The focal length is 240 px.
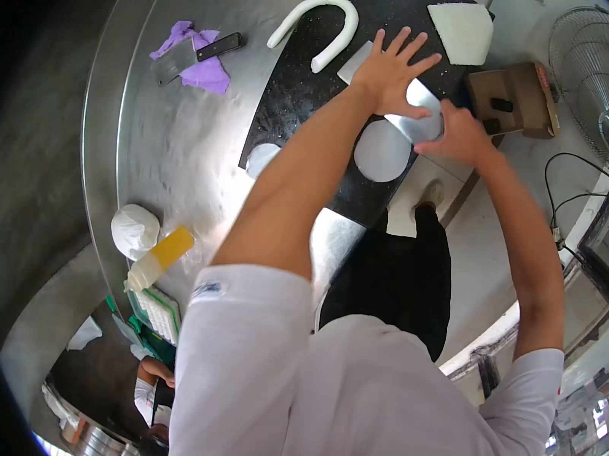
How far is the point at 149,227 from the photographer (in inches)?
23.19

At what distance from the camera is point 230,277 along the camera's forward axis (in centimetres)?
14.5

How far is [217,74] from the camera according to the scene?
0.406m

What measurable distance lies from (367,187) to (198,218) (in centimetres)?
44.6

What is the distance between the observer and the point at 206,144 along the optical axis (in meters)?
0.496

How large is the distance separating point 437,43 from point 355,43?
14.4 cm

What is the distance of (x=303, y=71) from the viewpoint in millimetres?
352

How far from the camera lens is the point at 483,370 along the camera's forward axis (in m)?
0.515

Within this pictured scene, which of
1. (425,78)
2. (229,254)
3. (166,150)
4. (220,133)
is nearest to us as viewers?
(229,254)

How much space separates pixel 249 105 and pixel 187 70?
20.5 centimetres

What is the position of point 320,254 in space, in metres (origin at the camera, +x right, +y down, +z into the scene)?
(0.038, 0.061, 0.548)

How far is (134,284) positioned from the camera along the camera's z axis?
0.454 m

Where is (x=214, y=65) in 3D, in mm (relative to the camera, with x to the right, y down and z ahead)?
(-210, -352, 393)

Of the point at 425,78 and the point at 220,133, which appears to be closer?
the point at 425,78

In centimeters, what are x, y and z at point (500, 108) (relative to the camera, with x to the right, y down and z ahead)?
(78.4, -52.6, 62.0)

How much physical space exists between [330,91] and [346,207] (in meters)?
0.225

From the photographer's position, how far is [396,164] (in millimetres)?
389

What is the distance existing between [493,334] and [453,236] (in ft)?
1.639

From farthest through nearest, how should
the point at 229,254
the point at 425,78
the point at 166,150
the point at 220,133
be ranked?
the point at 166,150 → the point at 220,133 → the point at 425,78 → the point at 229,254

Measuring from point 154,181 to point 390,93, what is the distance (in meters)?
0.659

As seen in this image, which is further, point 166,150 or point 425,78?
point 166,150

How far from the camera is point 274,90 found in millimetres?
382
